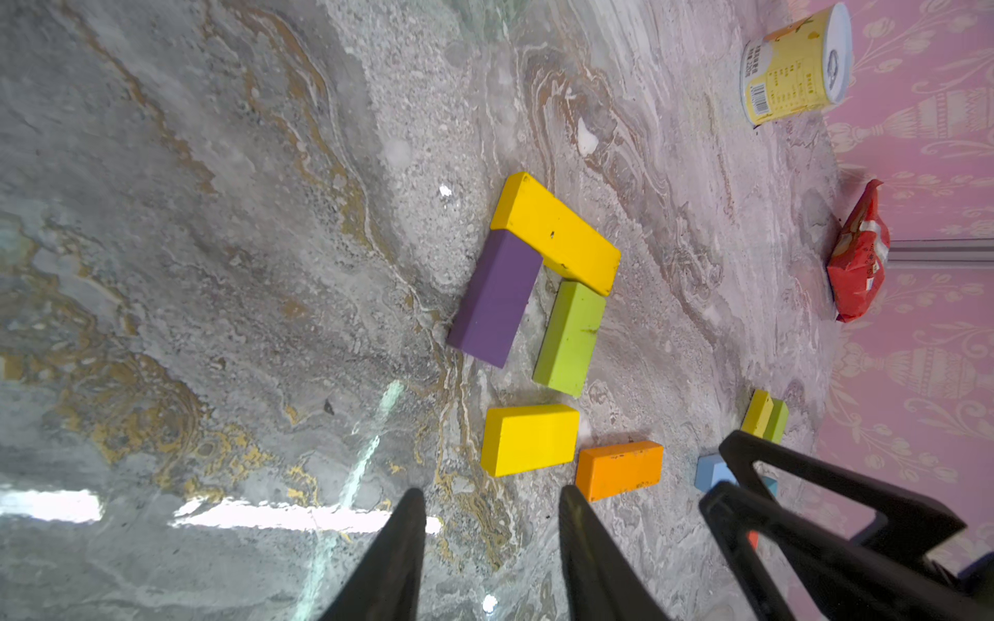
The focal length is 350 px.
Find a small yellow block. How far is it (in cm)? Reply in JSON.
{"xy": [529, 436], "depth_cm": 19.2}
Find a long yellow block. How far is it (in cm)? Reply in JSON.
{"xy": [533, 214], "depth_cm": 18.0}
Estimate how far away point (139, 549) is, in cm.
11.4
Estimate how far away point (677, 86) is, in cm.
27.3
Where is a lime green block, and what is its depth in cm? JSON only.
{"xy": [578, 309], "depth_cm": 20.6}
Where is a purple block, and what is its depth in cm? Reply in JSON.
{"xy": [495, 300], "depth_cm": 17.0}
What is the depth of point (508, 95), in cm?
18.3
